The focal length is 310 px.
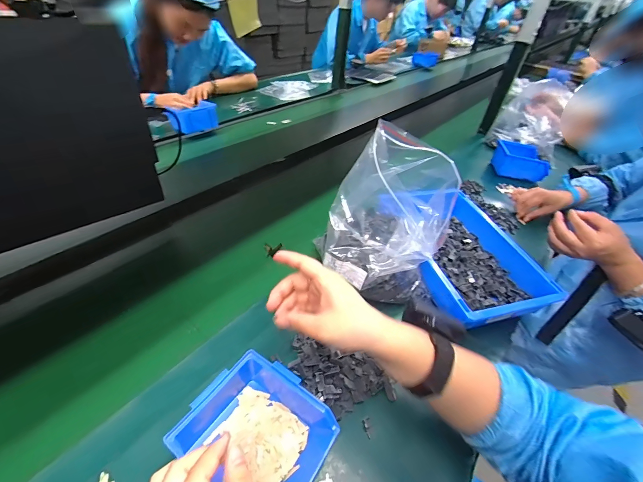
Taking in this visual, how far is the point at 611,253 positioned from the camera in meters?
0.511

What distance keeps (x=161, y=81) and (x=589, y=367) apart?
158.5 cm

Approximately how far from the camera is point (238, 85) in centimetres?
136.5

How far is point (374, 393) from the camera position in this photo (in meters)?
0.402

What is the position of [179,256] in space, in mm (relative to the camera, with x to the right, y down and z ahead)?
(-305, 34, 663)

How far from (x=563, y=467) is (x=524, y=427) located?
0.121 ft

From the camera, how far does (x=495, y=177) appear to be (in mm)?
1018

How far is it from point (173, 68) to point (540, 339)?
1519mm

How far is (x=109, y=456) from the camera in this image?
327 millimetres

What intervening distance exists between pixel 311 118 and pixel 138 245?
0.968 m

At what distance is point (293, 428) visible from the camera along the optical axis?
0.362 m

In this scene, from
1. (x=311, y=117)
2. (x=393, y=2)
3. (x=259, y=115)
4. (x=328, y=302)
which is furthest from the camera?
(x=393, y=2)

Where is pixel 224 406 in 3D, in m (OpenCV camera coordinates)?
(-0.119, 0.202, 0.377)

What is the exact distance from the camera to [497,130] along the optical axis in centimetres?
107.8

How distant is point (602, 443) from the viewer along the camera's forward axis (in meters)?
0.263

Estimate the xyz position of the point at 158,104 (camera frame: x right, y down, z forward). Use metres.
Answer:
(-0.551, -0.460, 1.041)

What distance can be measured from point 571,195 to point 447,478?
69.3 centimetres

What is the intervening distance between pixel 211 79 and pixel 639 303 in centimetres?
152.6

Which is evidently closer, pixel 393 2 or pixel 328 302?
pixel 328 302

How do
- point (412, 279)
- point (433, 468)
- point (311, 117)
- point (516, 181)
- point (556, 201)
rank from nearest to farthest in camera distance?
point (433, 468) < point (412, 279) < point (556, 201) < point (516, 181) < point (311, 117)

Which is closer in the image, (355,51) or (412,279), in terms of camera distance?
(412,279)

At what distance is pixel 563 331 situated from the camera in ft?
2.301

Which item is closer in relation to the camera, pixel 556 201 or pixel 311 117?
pixel 556 201
